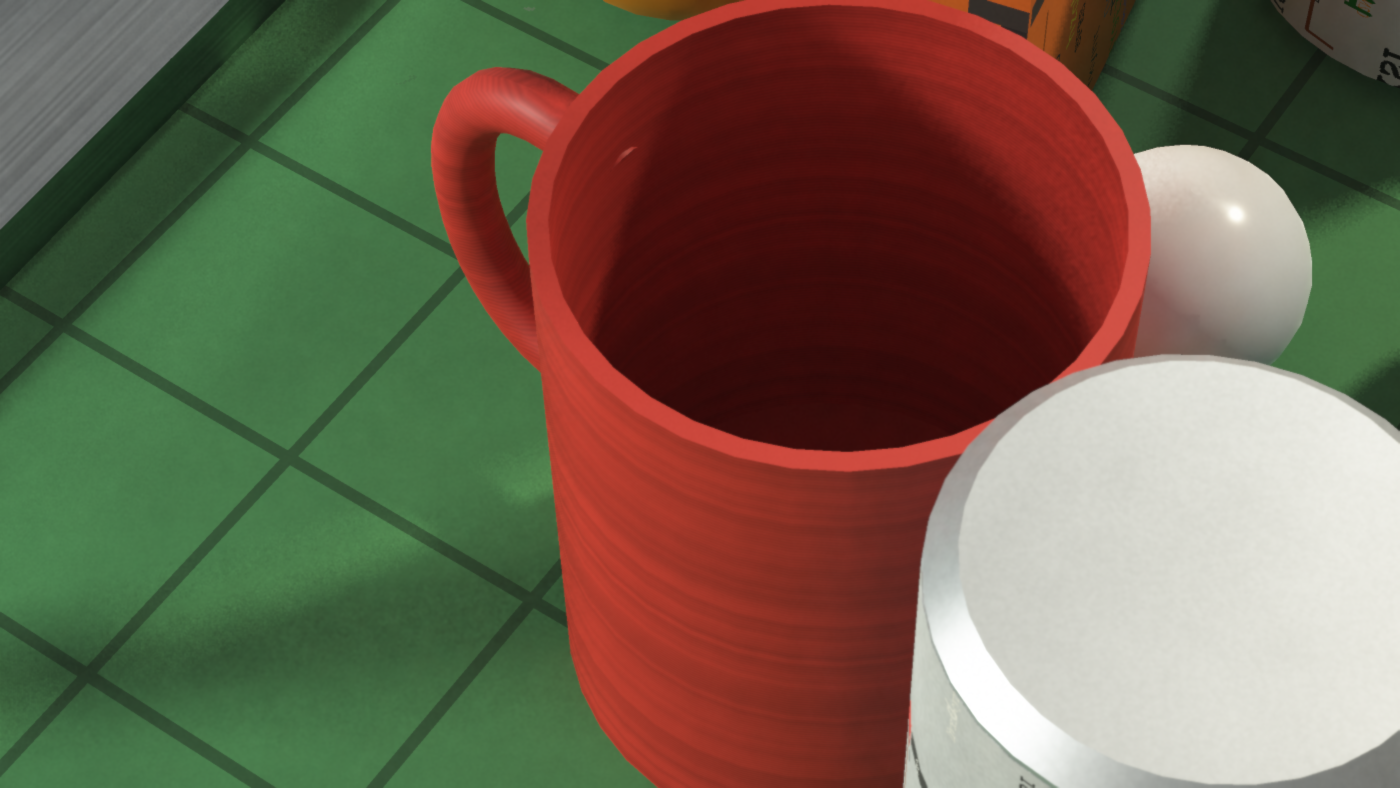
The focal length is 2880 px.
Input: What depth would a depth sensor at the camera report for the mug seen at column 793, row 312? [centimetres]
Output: 47 centimetres.
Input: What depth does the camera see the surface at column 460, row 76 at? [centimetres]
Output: I'd estimate 54 centimetres.
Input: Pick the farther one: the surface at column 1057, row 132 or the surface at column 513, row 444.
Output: The surface at column 513, row 444 is farther.
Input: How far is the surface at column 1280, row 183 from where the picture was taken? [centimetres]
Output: It's roughly 52 centimetres from the lens.
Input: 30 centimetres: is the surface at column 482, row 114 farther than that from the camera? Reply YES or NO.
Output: YES.
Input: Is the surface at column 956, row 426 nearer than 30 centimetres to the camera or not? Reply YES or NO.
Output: NO.
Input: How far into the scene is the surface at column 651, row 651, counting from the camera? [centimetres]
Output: Approximately 42 centimetres.
